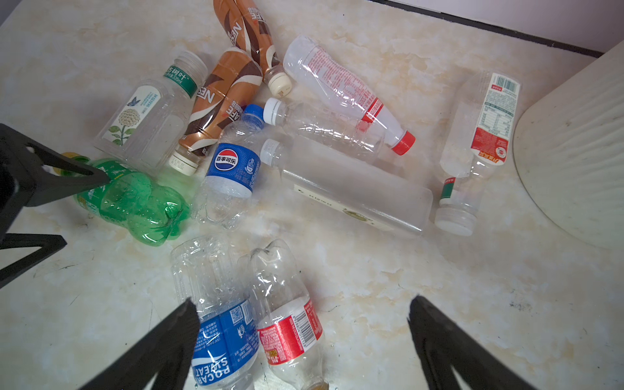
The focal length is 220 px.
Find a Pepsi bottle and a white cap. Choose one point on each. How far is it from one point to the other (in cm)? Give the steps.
Pepsi bottle: pixel (224, 194), depth ~ 24.6 cm
White cap: pixel (456, 221), depth ~ 25.1 cm
Difference across the image ~ 26.6 cm
Depth difference = 25.1 - 24.6 = 0.5 cm
Distance = sqrt(difference across the image**2 + depth difference**2) = sqrt(26.6**2 + 0.5**2) = 26.6 cm
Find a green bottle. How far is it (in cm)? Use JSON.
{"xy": [144, 206], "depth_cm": 23.8}
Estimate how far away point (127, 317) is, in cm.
25.5
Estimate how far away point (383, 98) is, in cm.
34.0
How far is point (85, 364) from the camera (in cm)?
24.2
